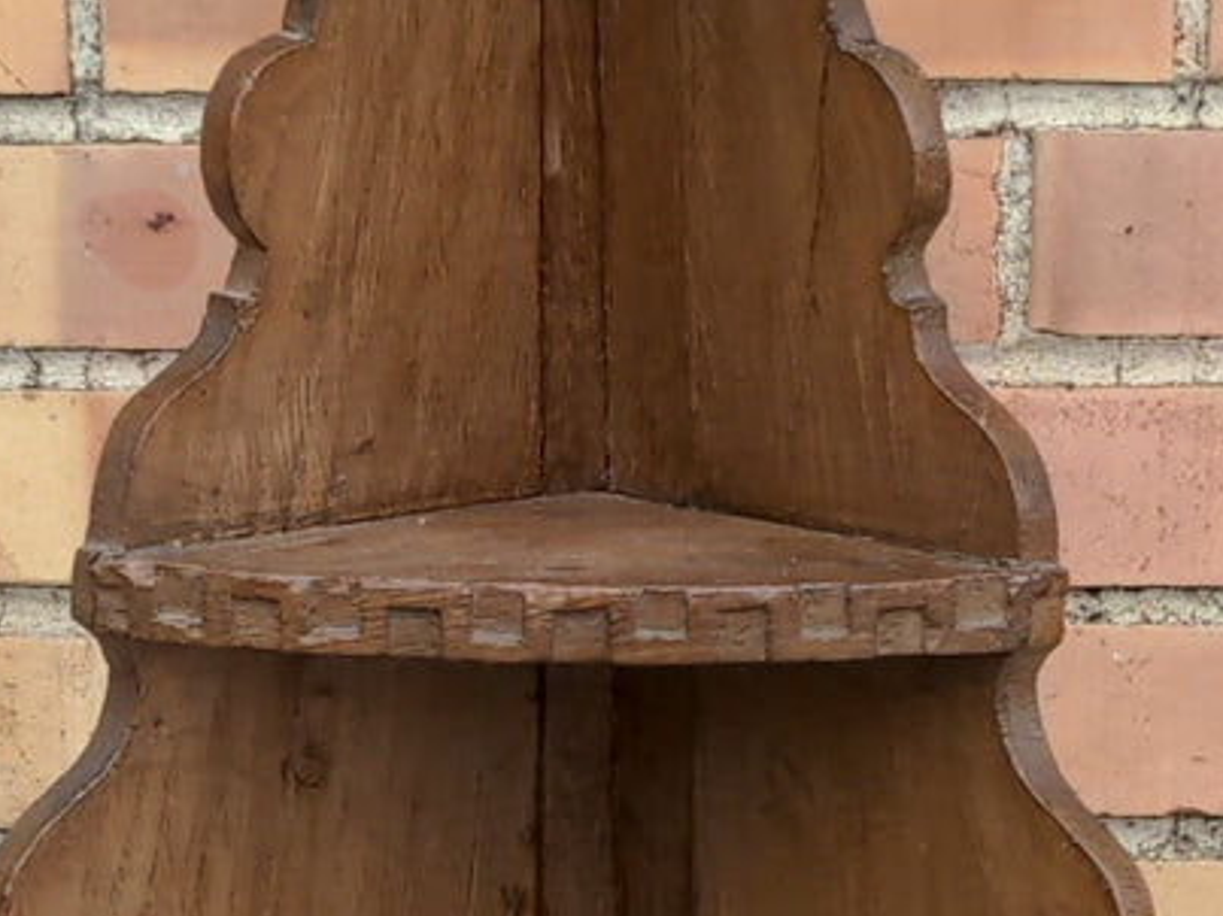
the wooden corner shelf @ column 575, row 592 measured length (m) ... 0.30
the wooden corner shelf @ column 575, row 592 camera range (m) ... 1.32
